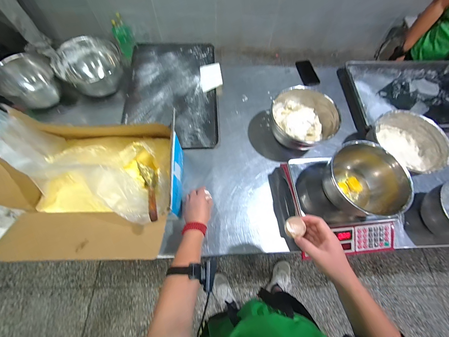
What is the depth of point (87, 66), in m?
0.77
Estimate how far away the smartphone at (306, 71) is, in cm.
94.7
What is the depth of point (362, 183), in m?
0.50
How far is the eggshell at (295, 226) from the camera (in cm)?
43.9
